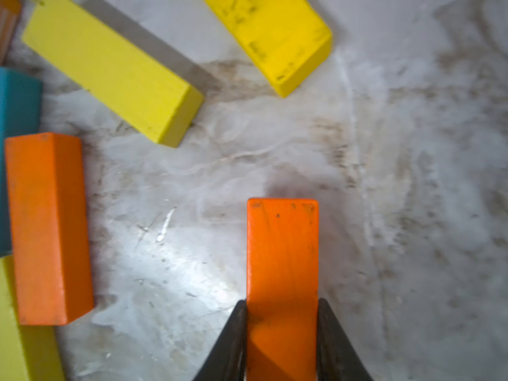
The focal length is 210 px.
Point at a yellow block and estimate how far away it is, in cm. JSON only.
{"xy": [139, 89], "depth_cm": 9.7}
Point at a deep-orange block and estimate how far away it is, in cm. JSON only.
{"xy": [44, 161], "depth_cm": 10.5}
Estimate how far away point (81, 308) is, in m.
0.112
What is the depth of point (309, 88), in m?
0.101
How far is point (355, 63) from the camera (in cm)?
9.8
